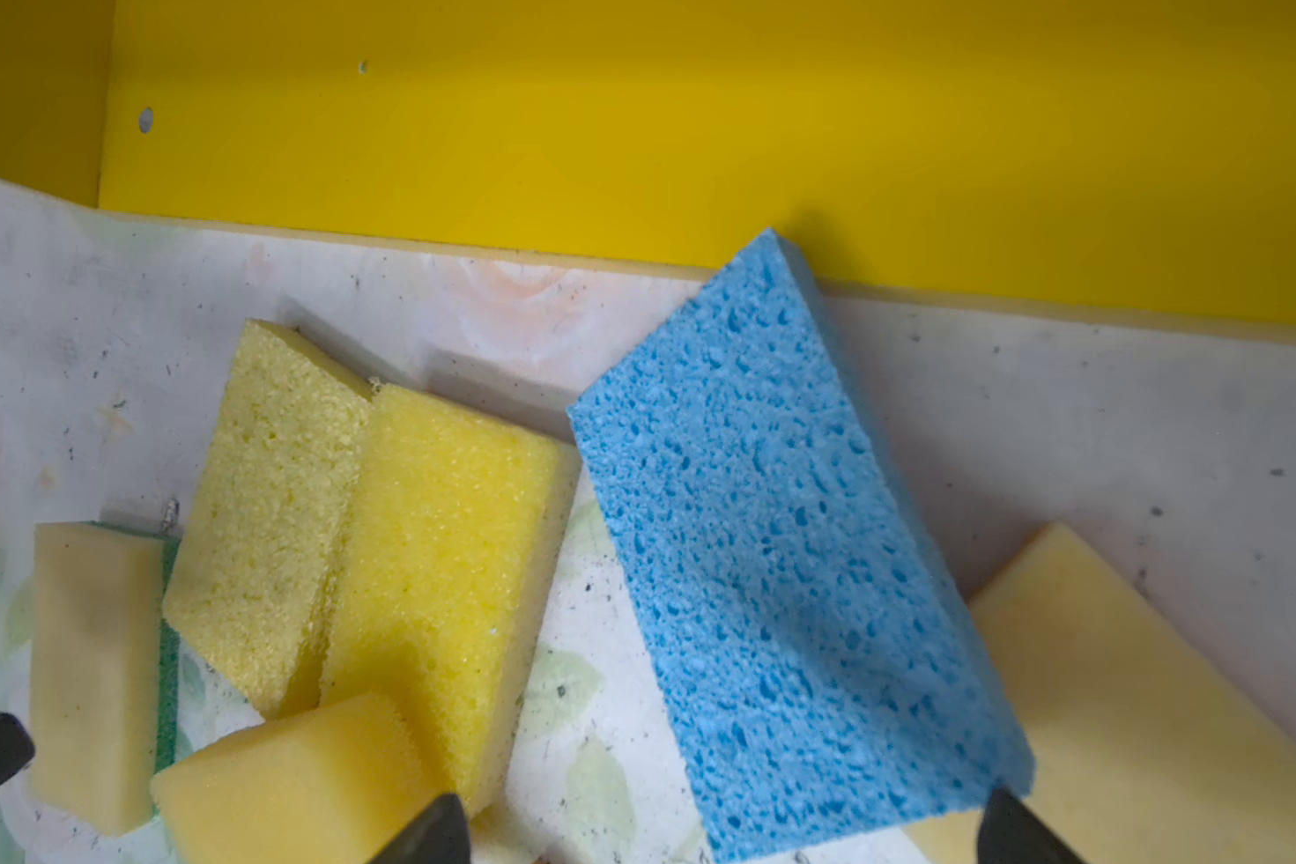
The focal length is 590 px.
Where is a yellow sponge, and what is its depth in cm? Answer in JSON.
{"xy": [248, 586], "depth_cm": 22.3}
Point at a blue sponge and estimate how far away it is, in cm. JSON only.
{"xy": [840, 714], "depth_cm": 12.5}
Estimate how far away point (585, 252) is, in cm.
17.3
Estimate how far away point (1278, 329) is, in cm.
11.9
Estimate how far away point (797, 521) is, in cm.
13.1
